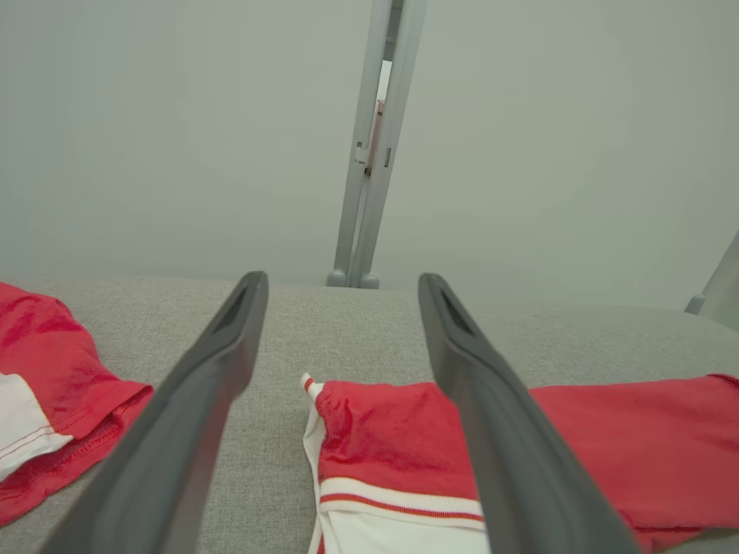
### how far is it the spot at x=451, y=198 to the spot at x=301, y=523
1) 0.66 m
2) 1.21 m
1

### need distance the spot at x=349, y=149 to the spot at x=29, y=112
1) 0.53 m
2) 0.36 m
1

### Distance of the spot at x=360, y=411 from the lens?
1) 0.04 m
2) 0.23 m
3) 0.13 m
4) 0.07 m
2

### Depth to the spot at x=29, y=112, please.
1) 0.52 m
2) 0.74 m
1

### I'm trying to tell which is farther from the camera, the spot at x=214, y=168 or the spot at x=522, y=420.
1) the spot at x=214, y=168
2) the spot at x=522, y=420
1

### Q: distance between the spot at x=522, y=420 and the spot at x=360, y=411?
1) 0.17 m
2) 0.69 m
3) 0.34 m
1

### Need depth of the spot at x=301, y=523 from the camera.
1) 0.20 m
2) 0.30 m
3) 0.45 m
1

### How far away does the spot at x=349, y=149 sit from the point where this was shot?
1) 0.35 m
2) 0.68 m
2

